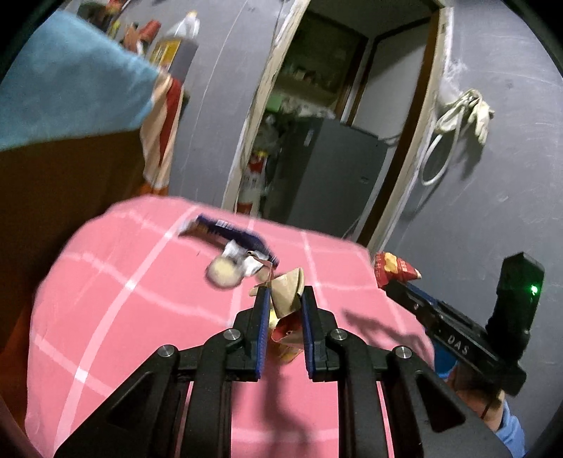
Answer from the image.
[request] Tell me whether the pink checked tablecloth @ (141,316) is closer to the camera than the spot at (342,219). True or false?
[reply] True.
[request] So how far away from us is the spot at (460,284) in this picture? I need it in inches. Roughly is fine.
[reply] Approximately 24 in.
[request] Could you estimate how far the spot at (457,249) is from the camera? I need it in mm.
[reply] Approximately 655 mm.
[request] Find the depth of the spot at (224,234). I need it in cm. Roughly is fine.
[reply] Approximately 28 cm.
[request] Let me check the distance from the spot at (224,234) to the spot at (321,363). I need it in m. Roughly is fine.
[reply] Approximately 0.24 m.
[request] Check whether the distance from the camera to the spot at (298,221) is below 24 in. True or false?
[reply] False.
